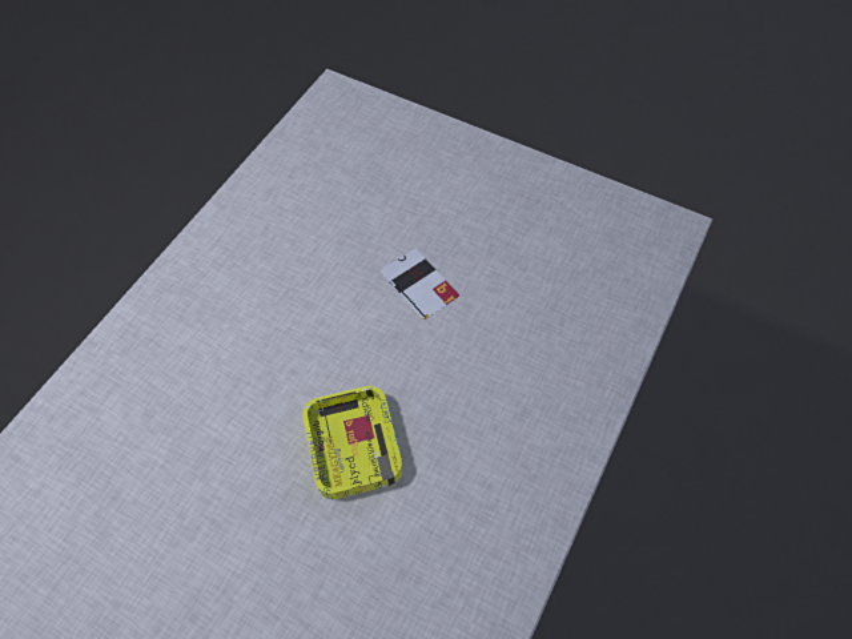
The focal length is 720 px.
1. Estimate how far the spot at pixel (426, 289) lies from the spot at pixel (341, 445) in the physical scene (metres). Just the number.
0.211
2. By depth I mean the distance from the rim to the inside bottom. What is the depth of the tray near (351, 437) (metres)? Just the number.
0.016
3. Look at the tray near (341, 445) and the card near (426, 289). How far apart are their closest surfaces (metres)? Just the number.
0.106
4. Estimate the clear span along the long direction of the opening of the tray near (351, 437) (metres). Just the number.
0.093
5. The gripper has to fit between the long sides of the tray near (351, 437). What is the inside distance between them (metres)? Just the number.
0.077
